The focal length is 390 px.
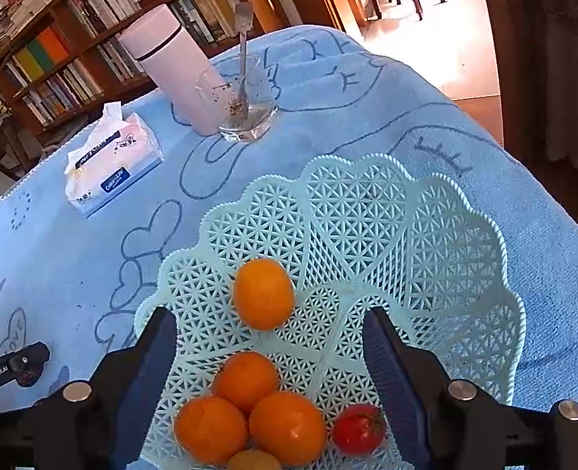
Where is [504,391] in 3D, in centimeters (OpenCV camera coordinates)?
(8.0, 5.8, 12.0)

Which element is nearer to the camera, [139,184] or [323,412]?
[323,412]

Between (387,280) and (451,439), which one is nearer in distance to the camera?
(451,439)

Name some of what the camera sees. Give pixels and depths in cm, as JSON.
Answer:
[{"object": "small red tomato", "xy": [358, 429], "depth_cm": 16.4}, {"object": "pale green lattice fruit basket", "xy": [429, 259], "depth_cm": 20.5}]

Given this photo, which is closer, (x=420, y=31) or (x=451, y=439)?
(x=451, y=439)

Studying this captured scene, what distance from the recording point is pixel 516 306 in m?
0.133

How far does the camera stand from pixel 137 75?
1494 millimetres

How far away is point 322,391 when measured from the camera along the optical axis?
207mm

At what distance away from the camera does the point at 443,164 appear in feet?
0.807

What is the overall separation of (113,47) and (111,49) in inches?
0.59

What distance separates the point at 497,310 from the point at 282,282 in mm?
124

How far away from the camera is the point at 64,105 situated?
1.744m

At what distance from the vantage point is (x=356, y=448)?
16.3cm

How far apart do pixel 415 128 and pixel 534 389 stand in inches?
8.15

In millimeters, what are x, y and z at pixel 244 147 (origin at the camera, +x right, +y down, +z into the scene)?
(-45, -89, 390)

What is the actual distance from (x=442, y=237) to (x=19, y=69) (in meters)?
2.299

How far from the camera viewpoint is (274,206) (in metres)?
0.255

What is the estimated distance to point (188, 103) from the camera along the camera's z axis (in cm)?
41.0
